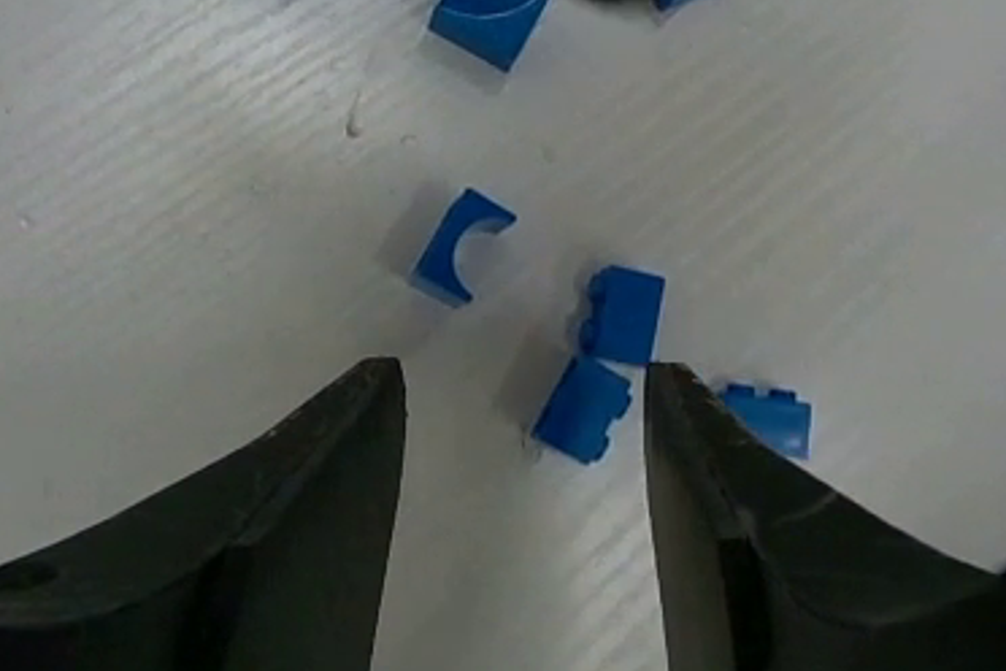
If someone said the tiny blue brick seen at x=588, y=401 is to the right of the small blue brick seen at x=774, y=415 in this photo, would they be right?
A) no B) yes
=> A) no
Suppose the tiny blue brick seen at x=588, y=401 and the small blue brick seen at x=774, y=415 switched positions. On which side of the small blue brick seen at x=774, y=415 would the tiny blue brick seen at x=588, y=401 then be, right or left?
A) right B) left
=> A) right
